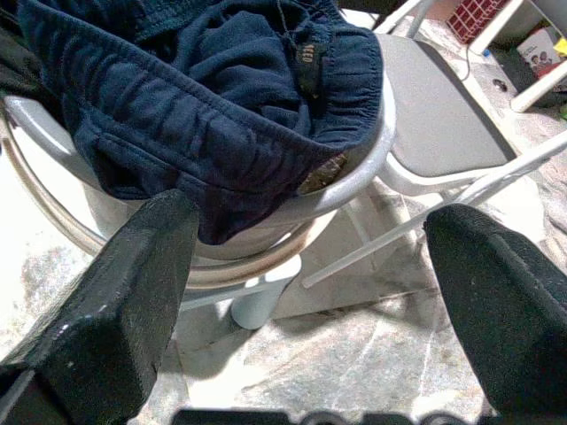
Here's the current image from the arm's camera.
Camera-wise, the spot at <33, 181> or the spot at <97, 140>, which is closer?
The spot at <97, 140>.
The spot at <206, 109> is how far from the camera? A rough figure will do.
18 cm.
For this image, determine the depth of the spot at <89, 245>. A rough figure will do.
29 cm.
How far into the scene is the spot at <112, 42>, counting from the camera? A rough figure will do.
17 cm.
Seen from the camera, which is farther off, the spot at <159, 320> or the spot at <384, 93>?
The spot at <384, 93>.
